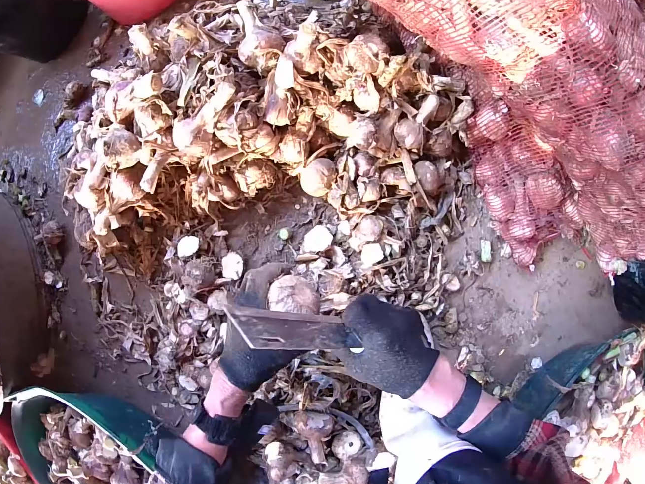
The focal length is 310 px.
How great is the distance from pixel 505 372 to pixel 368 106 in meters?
0.557

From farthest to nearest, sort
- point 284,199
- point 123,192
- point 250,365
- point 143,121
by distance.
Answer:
point 284,199 → point 123,192 → point 143,121 → point 250,365

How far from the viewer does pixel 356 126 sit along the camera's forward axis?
0.396 metres

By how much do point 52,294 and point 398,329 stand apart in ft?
2.331

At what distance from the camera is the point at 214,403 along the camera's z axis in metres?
0.263

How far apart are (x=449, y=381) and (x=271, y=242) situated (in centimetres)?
34.0

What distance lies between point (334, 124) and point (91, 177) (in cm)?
37.0

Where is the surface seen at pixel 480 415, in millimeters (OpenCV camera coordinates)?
(166, 172, 244)

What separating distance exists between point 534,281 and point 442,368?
38.4 cm

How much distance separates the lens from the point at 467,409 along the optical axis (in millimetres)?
246

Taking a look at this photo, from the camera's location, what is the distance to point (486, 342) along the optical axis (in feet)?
1.637

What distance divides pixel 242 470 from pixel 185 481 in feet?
0.920

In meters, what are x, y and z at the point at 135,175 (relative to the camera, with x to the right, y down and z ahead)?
(-0.266, -0.098, 0.373)

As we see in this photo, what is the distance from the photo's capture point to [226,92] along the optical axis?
321 mm

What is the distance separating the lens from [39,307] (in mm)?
476

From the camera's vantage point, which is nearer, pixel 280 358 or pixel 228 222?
pixel 280 358

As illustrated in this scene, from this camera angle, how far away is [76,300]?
0.489m

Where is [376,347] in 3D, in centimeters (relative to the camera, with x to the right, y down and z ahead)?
(4.8, 9.1, 25.2)

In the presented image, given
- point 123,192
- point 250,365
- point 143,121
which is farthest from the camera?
point 123,192

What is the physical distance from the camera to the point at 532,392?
441mm

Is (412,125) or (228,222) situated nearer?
(412,125)

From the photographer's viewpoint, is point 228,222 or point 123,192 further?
point 228,222

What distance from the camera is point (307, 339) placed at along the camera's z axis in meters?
0.240
